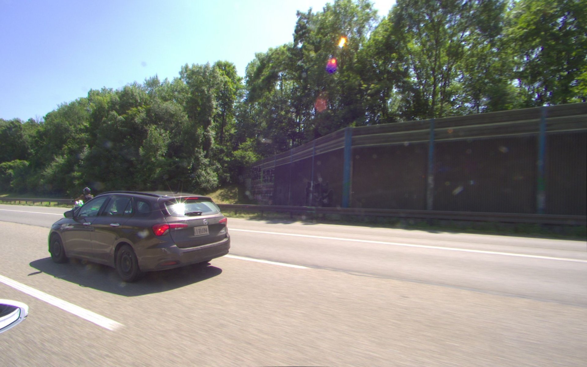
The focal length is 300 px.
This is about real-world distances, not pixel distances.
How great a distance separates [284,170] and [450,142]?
13829 mm

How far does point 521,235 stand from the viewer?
34.7 feet

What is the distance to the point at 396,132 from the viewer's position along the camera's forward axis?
1489cm

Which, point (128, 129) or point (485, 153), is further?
point (128, 129)

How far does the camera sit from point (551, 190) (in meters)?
11.5

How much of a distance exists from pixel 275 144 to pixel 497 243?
18.0 meters

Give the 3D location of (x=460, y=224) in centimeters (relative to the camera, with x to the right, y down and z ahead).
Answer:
(733, 149, 1318)

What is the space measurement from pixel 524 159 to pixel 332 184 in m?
8.85

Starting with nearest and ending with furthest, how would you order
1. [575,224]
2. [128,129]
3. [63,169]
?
[575,224], [128,129], [63,169]

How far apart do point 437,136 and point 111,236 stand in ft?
44.0

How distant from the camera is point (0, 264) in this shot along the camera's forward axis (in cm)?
619

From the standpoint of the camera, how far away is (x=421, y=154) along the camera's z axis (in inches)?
556

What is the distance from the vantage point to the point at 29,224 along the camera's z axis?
1330 centimetres

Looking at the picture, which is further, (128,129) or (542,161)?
(128,129)

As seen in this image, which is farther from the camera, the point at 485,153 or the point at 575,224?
the point at 485,153

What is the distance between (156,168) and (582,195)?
36.1 meters

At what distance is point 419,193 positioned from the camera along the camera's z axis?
14113mm

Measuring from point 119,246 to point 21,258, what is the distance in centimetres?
354

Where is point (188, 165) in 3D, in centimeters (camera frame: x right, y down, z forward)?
(-1167, -251, 3328)

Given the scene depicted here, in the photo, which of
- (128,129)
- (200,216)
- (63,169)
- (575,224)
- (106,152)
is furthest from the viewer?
(63,169)

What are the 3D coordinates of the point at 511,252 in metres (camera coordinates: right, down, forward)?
(5.56, 1.55, 7.67)

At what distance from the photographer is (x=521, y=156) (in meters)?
12.1

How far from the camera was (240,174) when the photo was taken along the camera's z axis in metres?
40.2
